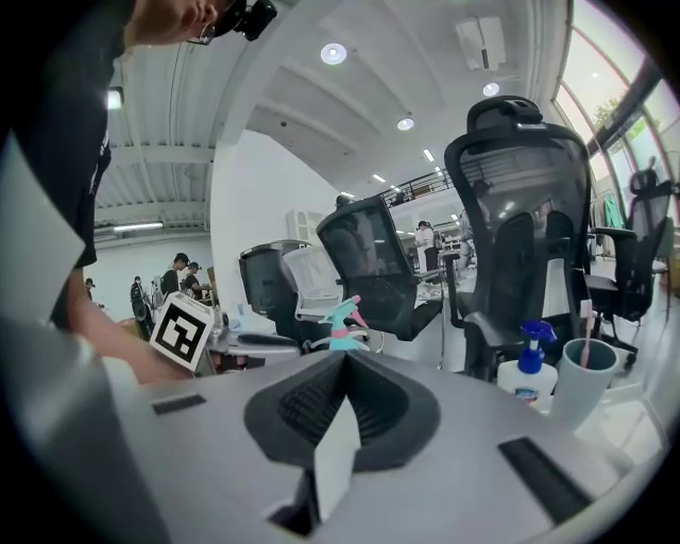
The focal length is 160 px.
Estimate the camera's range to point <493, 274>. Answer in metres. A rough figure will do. 0.39 metres
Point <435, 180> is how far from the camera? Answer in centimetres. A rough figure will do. 470 centimetres
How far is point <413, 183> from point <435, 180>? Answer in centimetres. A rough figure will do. 80 centimetres
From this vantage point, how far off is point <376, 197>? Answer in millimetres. 536 millimetres
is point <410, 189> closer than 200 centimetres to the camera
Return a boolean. False
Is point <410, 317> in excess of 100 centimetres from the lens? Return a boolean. False
